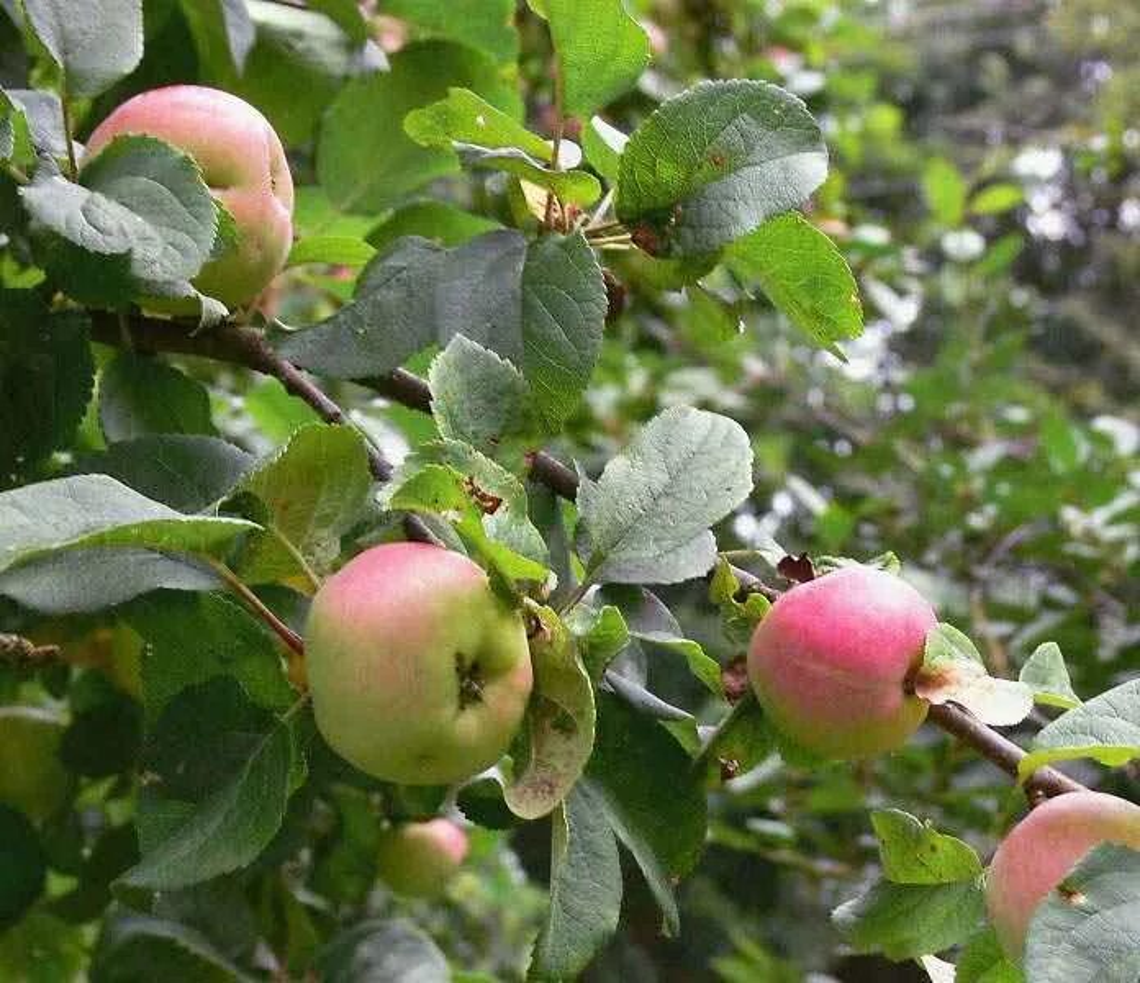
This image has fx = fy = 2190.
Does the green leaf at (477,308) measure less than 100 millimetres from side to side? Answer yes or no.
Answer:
yes
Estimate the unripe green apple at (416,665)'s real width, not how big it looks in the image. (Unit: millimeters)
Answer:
60 millimetres
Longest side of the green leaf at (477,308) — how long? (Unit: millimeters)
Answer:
96 millimetres
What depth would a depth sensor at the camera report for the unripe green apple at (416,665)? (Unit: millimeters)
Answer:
531 millimetres
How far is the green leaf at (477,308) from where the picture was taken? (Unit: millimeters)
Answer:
635 millimetres
